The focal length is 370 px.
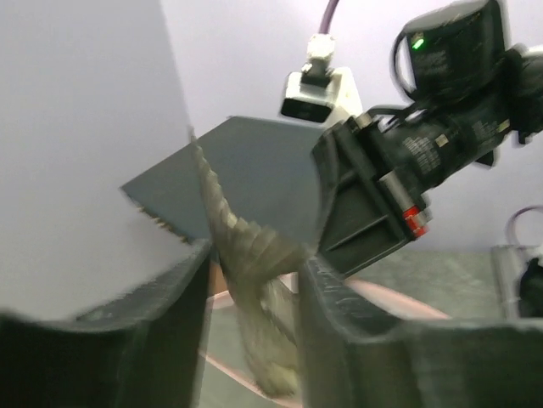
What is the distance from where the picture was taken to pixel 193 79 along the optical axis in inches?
35.42

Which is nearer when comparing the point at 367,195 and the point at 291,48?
the point at 367,195

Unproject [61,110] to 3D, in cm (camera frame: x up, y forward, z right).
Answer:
(16.7, 65.1, -37.7)

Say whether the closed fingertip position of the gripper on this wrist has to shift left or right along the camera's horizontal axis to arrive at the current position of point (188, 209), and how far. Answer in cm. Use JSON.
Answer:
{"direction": "left", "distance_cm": 11.3}

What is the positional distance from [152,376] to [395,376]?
0.157 ft

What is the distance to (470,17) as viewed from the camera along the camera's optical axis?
9.62 inches

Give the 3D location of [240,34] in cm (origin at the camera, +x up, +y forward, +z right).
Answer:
(37.3, 80.6, -6.8)

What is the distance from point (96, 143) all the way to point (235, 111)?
0.33 meters

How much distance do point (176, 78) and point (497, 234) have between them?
2.730 feet

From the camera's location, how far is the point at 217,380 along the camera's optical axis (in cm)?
58.9

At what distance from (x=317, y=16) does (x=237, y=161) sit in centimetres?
35.9

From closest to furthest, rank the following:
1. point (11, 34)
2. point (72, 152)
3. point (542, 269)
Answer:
1. point (542, 269)
2. point (11, 34)
3. point (72, 152)

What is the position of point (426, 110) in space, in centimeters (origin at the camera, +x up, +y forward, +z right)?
(7.3, 28.9, 12.2)

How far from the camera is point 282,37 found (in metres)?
0.78

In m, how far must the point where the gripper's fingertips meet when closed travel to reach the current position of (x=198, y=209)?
0.39

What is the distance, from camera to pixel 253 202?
19.40 inches

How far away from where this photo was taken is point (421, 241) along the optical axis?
85.2 cm

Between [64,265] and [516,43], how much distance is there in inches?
34.86

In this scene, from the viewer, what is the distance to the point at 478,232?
0.80 metres

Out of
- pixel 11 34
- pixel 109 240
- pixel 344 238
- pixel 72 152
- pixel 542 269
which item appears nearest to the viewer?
pixel 344 238

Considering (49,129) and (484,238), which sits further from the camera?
(484,238)

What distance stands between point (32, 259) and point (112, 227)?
16.9cm

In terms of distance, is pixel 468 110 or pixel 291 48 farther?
pixel 291 48

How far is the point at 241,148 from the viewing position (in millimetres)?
650

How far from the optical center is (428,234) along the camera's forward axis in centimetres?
83.7

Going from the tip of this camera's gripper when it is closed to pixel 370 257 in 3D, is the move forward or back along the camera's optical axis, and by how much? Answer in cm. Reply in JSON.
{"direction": "forward", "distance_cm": 11.6}

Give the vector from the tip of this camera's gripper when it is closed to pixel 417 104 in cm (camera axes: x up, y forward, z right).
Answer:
(9.7, 13.9, 12.2)
